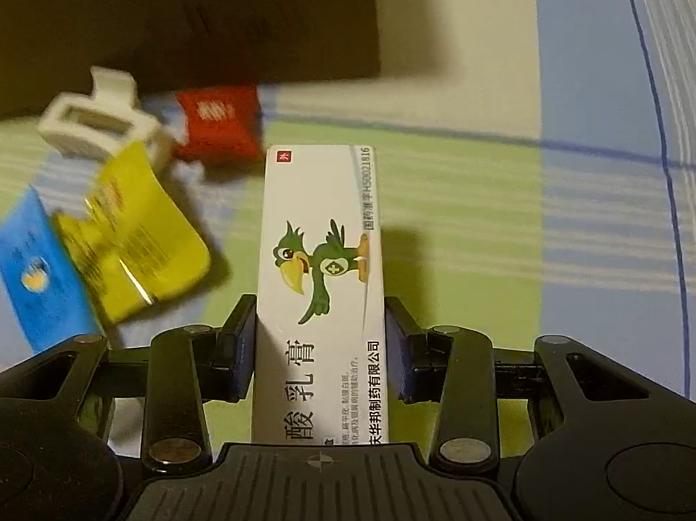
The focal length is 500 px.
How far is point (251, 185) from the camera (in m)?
0.256
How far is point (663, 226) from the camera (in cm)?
20.9
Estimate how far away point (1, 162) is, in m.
0.295
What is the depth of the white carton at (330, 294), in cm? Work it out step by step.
Physical span ≈ 3.5 cm
Edge pixels: (257, 294), (383, 294)
Span in pixels = 383 - 257 = 126 px
Distance = focal length · physical span / span in pixels = 500 · 3.5 / 126 = 13.9 cm
